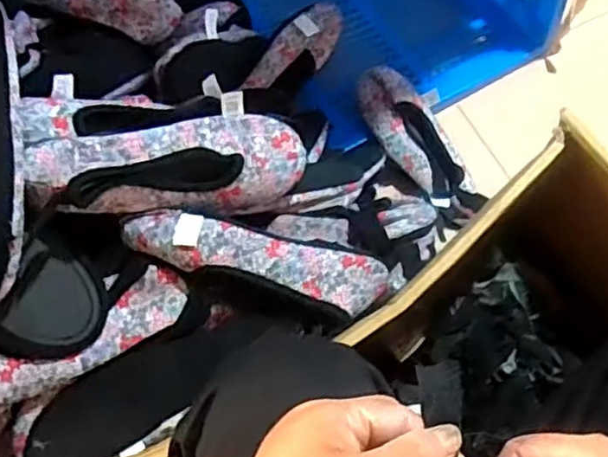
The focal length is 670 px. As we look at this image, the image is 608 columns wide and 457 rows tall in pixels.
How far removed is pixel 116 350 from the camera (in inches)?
25.74

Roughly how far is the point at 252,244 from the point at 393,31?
0.564 m

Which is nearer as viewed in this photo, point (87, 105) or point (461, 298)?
point (87, 105)

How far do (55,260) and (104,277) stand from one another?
1.97 inches

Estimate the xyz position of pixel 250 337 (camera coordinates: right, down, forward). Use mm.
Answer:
(-53, 113, 703)

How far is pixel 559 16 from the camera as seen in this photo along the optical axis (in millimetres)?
987

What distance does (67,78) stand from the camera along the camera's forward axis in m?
0.703

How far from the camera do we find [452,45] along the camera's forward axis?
3.482ft

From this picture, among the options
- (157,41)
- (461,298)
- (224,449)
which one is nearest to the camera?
(224,449)

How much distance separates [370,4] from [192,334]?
662mm

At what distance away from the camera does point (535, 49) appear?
1068mm

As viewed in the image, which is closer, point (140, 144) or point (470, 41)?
point (140, 144)

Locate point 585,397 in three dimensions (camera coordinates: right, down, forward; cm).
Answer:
(22.1, 13.3, 50.1)

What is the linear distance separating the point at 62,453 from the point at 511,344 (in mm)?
473

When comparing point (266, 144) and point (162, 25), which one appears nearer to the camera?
point (266, 144)

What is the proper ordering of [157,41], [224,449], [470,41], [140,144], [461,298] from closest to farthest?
[224,449] → [140,144] → [461,298] → [157,41] → [470,41]

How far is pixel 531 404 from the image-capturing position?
741 mm

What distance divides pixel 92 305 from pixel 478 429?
42.9 centimetres

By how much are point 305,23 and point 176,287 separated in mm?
471

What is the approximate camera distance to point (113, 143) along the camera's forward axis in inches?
24.77

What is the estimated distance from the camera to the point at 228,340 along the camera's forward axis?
0.698 m

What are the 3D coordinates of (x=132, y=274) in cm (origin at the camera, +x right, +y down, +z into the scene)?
(-16.0, 4.5, 67.5)

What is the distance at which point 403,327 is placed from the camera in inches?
31.99
